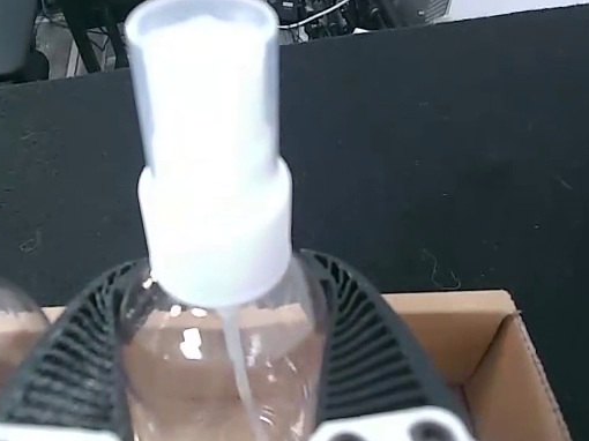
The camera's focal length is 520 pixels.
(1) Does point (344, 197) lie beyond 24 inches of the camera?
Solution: No.
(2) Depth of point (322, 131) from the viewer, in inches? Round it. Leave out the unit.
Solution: 11
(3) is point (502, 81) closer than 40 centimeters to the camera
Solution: Yes.
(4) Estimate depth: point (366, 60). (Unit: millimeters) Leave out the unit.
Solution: 310
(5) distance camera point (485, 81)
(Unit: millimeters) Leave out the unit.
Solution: 293
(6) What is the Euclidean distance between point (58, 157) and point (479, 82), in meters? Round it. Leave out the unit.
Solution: 0.23
